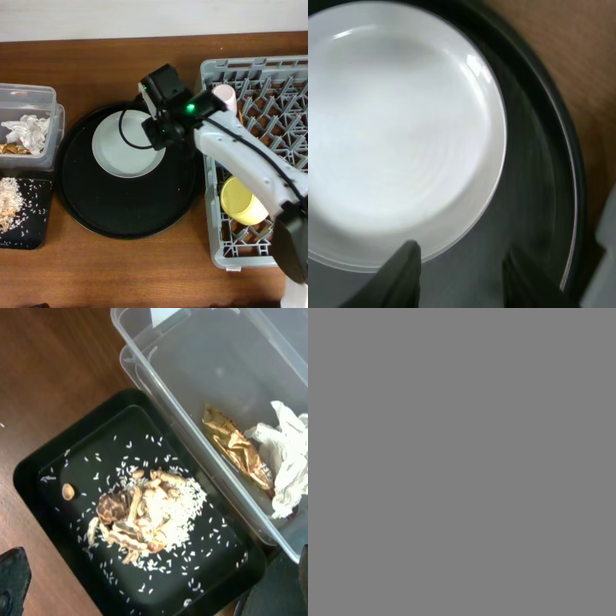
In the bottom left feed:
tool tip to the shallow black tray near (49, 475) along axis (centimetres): 24
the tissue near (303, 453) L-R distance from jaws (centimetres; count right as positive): 15
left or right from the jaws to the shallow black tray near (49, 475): left
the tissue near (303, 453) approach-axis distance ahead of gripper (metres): 0.22
